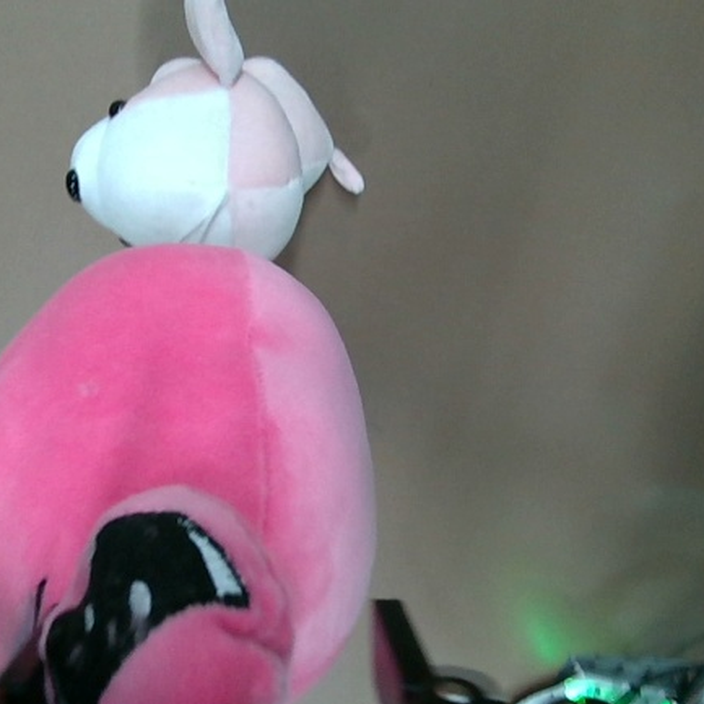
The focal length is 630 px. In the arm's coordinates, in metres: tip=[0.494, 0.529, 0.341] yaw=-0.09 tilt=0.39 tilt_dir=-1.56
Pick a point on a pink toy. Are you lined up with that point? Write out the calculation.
Pink toy: pixel (160, 504)
Where the gripper would land: (228, 252)
Error right in the picture ≈ -0.013 m
Error up in the picture ≈ 0.050 m, after correcting for the viewing angle (in raw pixels, the point is below the landing spot)
Picture right, in the arm's axes = (cos(yaw), sin(yaw)) = (cos(-0.09), sin(-0.09)) = (0.996, -0.090)
Picture up, in the arm's axes = (-sin(yaw), cos(yaw)) = (0.090, 0.996)
Move = error right × picture right + error up × picture up = -0.013 × (0.996, -0.090) + 0.050 × (0.090, 0.996) = (-0.008, 0.051) m
Goal = tip + move = (0.494, 0.529) + (-0.008, 0.051) = (0.486, 0.580) m
Length of the move = √((-0.008)² + 0.051²) = 0.052 m
Lined up (within 0.02 m)? 0.052 ≥ 0.02, so no
